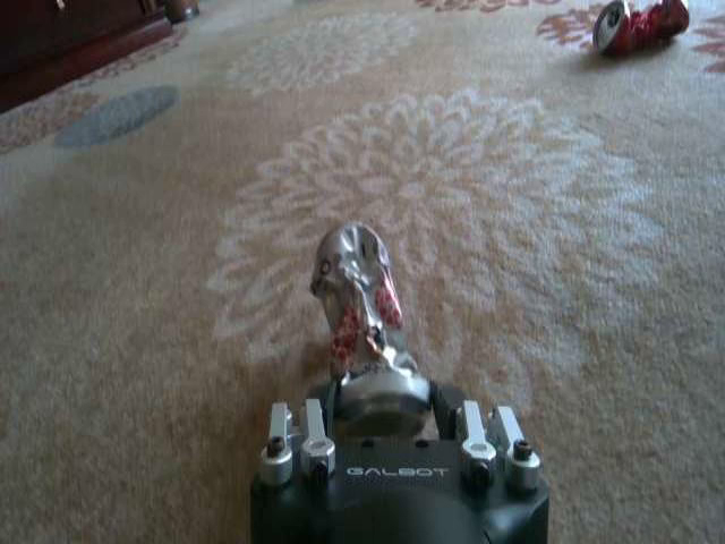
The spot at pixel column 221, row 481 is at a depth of 22 centimetres.
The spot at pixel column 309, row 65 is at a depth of 76 centimetres.
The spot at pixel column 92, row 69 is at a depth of 109 centimetres.
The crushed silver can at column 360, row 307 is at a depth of 21 centimetres.
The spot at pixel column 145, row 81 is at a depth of 91 centimetres.
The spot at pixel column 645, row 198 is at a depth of 32 centimetres.
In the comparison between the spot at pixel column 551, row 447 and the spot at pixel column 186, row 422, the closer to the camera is the spot at pixel column 551, row 447.
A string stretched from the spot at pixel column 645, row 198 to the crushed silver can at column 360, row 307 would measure 28 centimetres.
